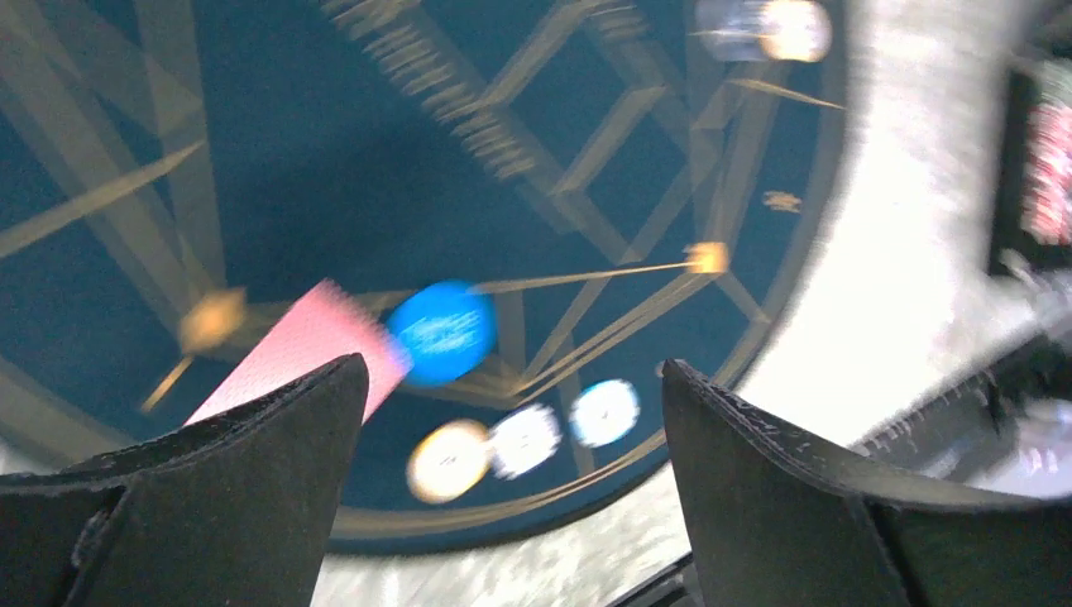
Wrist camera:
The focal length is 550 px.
Looking at this photo, what's the depth of the blue disc? Measure in millimetres.
around 277 mm
How wide does the hand have to open to take the blue disc? Measure in millimetres.
around 52 mm
